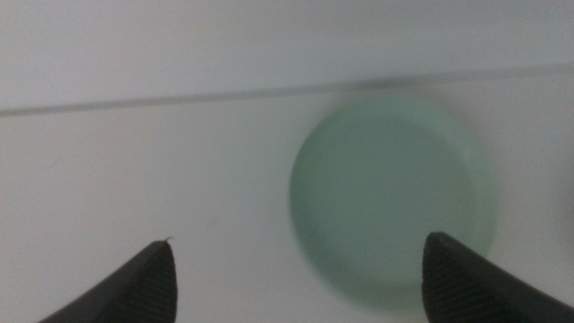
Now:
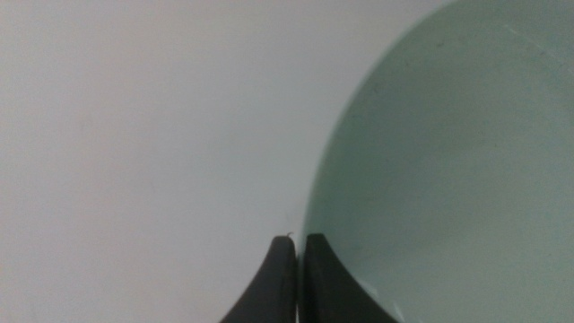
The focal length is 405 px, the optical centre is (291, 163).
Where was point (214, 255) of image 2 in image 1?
out of view
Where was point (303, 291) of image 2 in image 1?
on the gripper
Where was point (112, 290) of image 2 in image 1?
out of view
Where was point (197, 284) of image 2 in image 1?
out of view
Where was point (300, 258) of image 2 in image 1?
on the gripper
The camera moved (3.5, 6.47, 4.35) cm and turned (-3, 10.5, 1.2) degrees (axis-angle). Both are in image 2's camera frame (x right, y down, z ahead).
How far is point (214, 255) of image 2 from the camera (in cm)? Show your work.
Same point in image 1: out of view, so can't triangulate
Depth by eye ≈ 30.9 cm
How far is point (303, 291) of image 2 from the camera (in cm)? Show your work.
Same point in image 1: it moves with the camera, so can't triangulate
Depth by eye ≈ 10.9 cm
